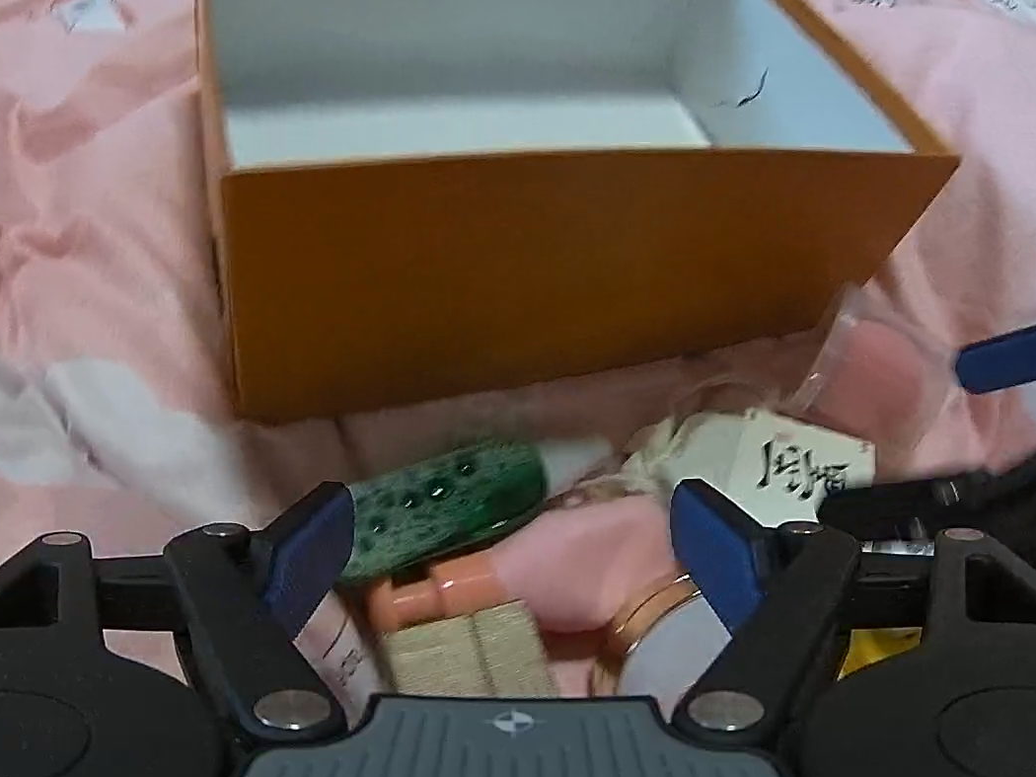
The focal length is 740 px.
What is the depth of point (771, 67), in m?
0.37
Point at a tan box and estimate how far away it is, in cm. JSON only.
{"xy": [468, 648], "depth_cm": 18.6}
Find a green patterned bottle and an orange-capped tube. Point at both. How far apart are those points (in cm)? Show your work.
Green patterned bottle: at (449, 501), depth: about 23.2 cm
Orange-capped tube: at (449, 594), depth: about 22.0 cm
Difference in the image plane: about 2.8 cm
Depth difference = 23.2 - 22.0 = 1.2 cm
Total distance = sqrt(difference in the image plane^2 + depth difference^2) = sqrt(2.8^2 + 1.2^2) = 3.0 cm
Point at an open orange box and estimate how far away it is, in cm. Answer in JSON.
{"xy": [558, 263], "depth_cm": 22.7}
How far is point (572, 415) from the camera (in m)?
0.29
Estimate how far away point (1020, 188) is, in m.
0.32
